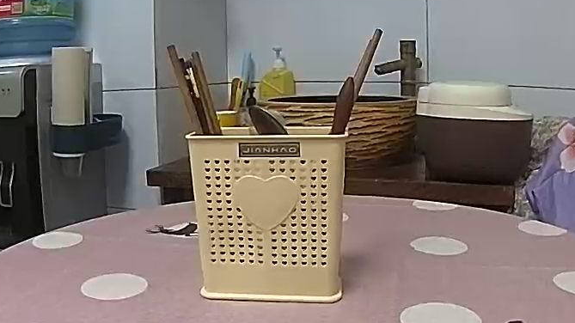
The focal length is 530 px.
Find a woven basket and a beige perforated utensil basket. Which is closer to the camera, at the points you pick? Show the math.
Woven basket: pixel (383, 121), depth ≈ 107.5 cm
Beige perforated utensil basket: pixel (268, 194), depth ≈ 46.1 cm
Depths: 46.1 < 107.5
Answer: beige perforated utensil basket
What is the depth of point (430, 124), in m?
0.961
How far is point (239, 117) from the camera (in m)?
1.430
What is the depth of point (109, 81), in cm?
124.5
